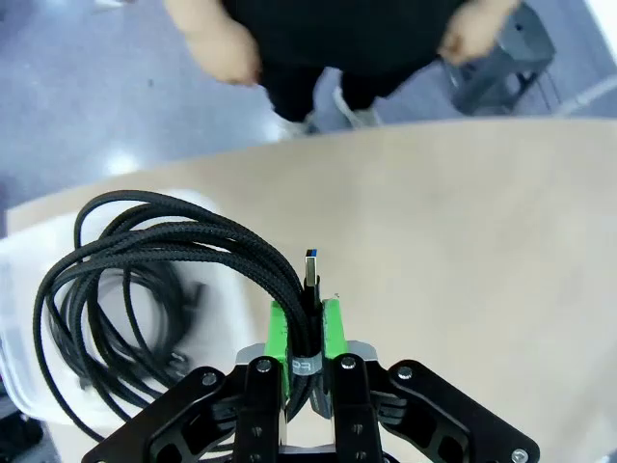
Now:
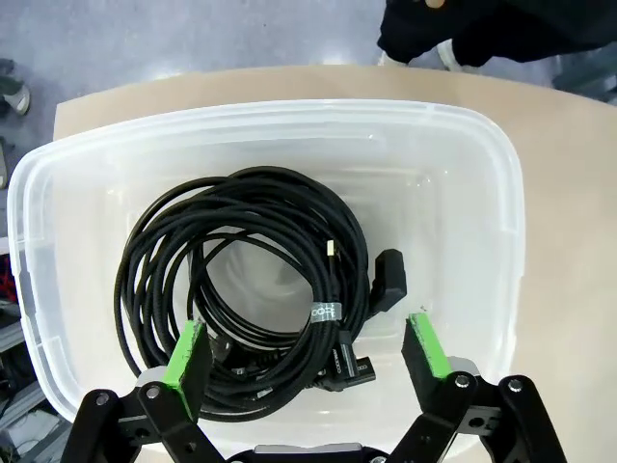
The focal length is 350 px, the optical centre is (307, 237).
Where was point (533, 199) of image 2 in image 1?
[316, 225]
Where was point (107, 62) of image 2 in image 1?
[57, 158]
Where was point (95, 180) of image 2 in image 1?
[34, 263]
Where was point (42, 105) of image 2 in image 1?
[7, 199]
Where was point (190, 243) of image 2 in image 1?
[85, 294]
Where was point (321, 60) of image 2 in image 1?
[235, 132]
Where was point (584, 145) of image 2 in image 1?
[363, 169]
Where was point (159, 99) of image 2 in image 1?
[67, 206]
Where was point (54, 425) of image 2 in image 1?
out of view
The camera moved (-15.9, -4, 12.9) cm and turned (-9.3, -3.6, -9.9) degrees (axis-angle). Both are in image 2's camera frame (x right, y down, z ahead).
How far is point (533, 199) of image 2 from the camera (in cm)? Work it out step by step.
Match in image 1: (316, 225)
Lens distortion: too large to triangulate
Depth: about 26.5 cm
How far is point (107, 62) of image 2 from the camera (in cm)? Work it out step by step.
Match in image 1: (57, 158)
Lens distortion: too large to triangulate
Depth: about 120.2 cm
